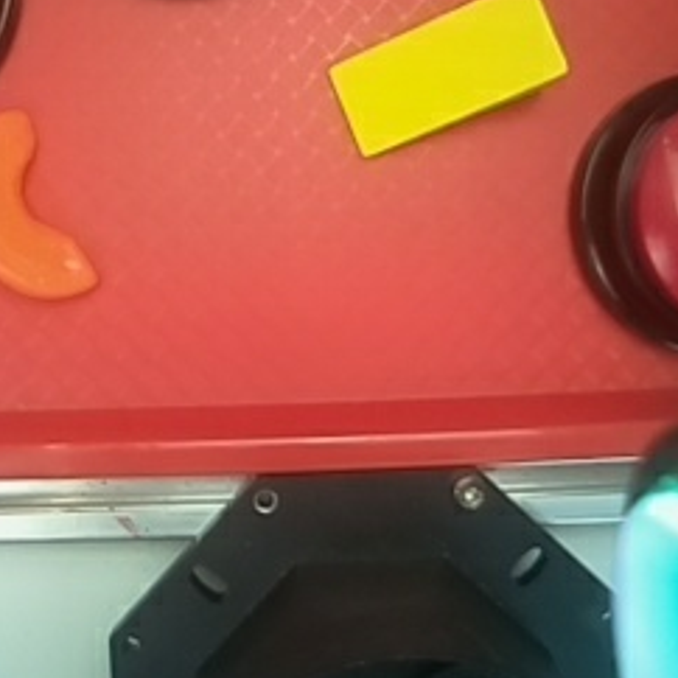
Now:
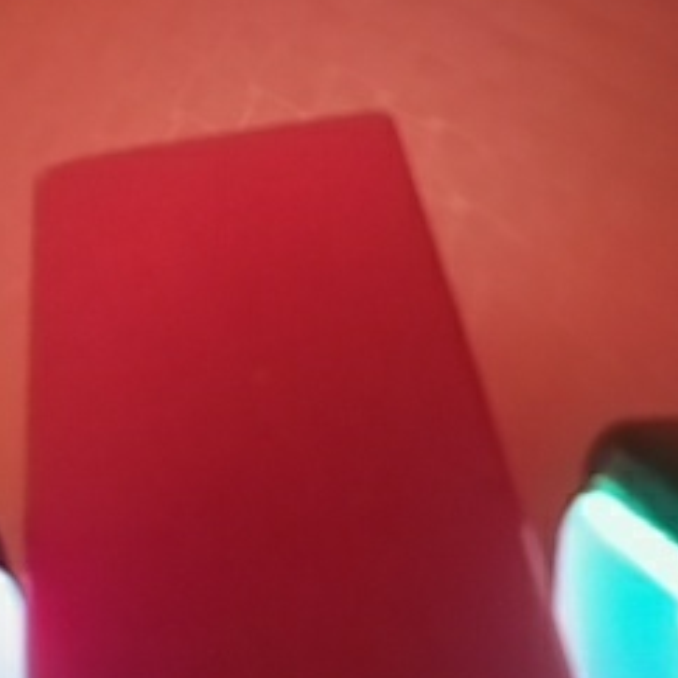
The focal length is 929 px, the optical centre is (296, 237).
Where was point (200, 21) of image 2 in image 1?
out of view
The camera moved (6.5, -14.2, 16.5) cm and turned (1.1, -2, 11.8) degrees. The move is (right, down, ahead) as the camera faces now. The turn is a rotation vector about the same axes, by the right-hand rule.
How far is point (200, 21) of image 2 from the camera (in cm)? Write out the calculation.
Match in image 1: out of view, so can't triangulate
Depth by eye ≈ 13.4 cm
